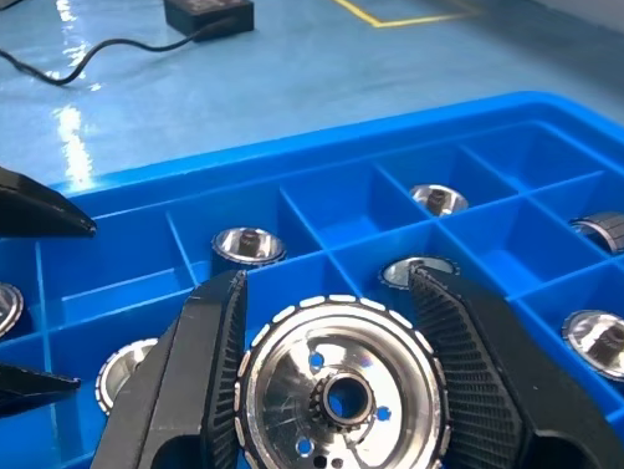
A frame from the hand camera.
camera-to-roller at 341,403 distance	8.2 centimeters
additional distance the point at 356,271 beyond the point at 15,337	4.3 centimeters
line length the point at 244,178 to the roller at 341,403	16.2 centimeters
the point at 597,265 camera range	21.4 centimeters
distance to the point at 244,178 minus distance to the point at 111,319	5.5 centimeters
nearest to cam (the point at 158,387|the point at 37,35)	The point at 158,387
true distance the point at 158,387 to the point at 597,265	20.4 centimeters
